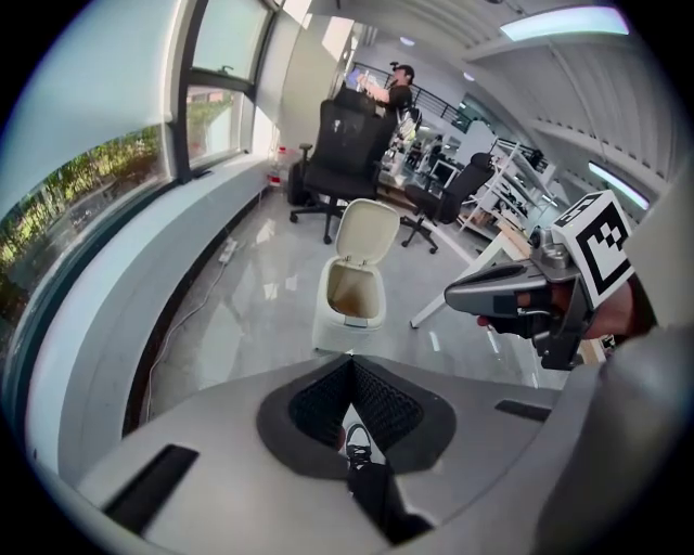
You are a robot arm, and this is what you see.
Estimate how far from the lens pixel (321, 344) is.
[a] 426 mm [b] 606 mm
b

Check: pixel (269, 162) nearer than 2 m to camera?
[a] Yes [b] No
a

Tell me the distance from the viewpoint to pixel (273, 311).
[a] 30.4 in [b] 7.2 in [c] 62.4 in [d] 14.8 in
a

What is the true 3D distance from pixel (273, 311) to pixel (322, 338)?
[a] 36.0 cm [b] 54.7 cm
a

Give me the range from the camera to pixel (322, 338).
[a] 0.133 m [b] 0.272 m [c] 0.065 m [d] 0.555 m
d

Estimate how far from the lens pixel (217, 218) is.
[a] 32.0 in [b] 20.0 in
a

